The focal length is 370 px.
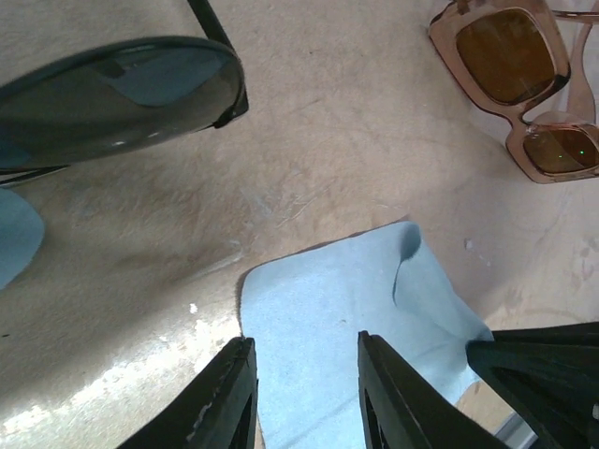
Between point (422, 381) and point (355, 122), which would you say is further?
point (355, 122)

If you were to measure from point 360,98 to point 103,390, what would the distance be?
138mm

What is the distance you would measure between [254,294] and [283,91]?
7.3cm

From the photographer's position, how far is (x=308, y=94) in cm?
13.6

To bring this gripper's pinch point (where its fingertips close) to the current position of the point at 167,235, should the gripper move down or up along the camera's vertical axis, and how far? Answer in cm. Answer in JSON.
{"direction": "up", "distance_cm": 3.1}

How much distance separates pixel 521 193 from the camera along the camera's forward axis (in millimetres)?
235

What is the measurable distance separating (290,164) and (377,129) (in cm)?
4.7

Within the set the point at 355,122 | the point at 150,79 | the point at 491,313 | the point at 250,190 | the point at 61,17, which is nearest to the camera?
the point at 150,79

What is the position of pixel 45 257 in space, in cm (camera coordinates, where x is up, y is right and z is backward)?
(-0.8, -6.7, -9.5)

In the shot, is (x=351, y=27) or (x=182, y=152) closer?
(x=182, y=152)

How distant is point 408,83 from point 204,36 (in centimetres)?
9.5

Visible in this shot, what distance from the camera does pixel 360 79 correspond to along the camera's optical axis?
0.489ft

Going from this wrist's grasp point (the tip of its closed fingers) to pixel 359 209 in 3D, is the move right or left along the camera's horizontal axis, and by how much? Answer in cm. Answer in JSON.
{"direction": "right", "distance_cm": 2.4}

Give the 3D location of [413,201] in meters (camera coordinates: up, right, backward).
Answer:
(0.012, 0.054, -0.175)

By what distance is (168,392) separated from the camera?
0.387 feet

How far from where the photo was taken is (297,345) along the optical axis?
0.145 m

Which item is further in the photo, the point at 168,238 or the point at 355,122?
the point at 355,122

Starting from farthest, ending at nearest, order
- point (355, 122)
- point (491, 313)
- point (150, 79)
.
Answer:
point (491, 313) → point (355, 122) → point (150, 79)

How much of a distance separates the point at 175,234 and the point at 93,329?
35 mm

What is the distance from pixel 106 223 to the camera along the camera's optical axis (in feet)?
0.337

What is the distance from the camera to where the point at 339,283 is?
0.154m

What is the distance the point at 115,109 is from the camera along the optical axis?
0.212 ft

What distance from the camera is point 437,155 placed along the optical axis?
0.598 feet

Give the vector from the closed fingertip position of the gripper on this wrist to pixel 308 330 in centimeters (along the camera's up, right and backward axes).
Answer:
(-0.9, 0.2, -5.2)

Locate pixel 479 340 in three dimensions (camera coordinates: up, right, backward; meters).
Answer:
(-0.061, 0.095, -0.194)

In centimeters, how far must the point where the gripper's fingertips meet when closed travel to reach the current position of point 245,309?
4.1

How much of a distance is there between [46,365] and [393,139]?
14.9cm
